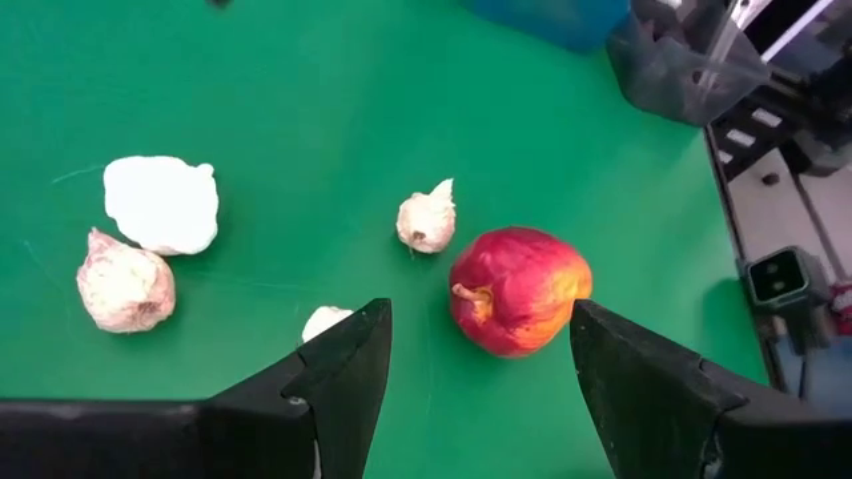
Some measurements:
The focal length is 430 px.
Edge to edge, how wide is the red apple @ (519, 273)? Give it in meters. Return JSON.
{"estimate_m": 0.077}

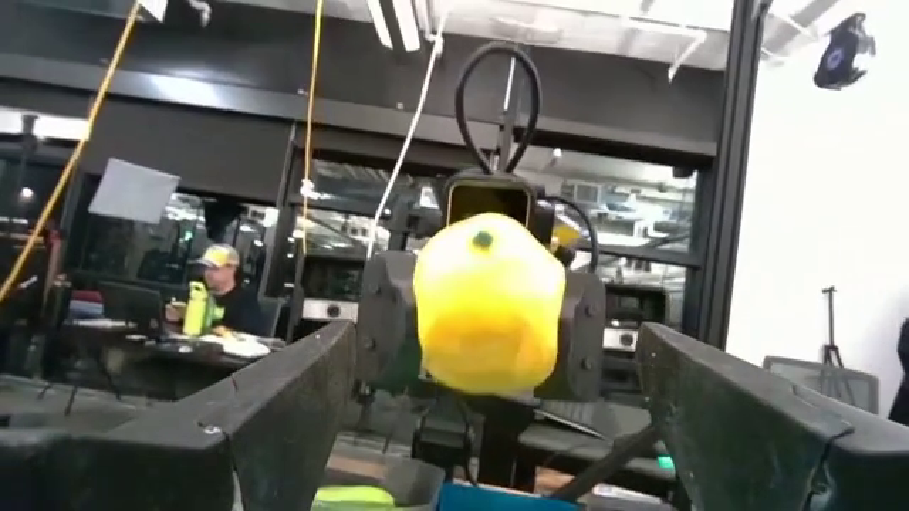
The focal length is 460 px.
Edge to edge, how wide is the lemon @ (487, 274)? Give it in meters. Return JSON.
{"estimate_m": 0.042}

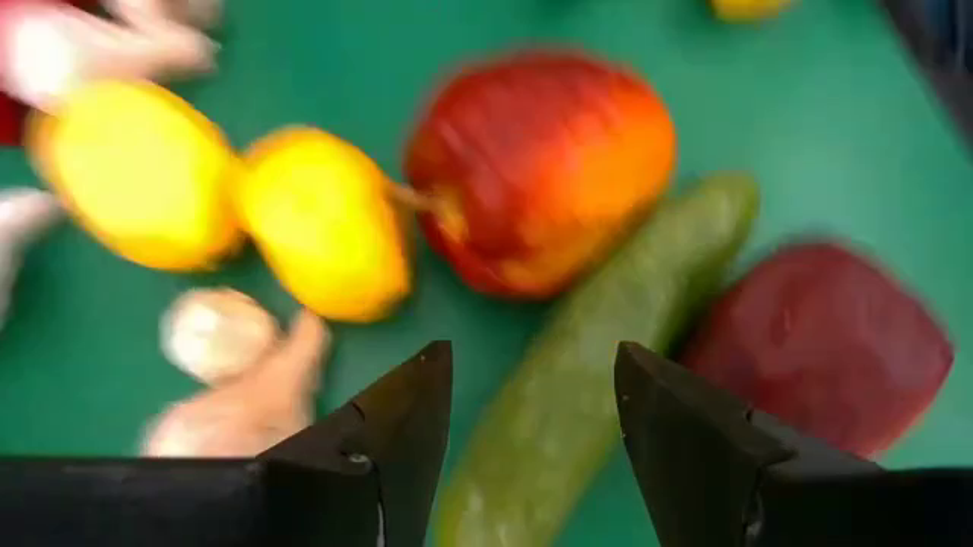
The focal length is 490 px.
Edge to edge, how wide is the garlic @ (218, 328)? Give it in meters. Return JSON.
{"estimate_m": 0.029}

